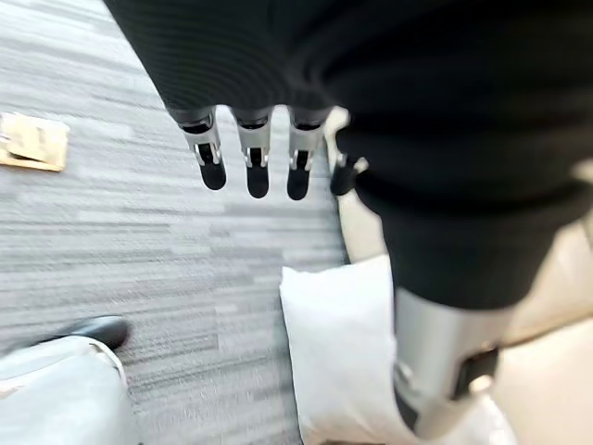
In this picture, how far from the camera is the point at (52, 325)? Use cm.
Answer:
~47.7 cm
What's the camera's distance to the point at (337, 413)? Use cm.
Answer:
~58.9 cm
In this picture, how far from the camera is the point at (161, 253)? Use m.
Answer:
~0.590 m
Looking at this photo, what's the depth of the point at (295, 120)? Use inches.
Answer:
~4.9 in
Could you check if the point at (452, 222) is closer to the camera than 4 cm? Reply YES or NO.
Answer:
NO
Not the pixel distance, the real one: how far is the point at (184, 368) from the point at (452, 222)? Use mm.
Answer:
~620 mm
